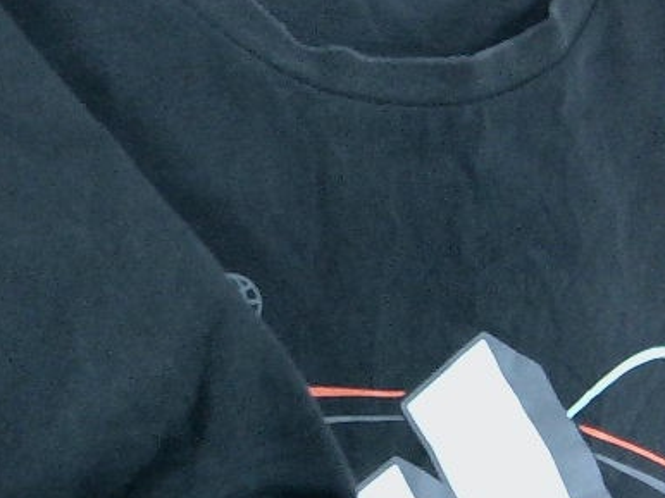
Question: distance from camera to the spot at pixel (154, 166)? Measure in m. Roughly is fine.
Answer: 0.25

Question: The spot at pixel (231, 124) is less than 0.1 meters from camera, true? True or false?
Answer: False

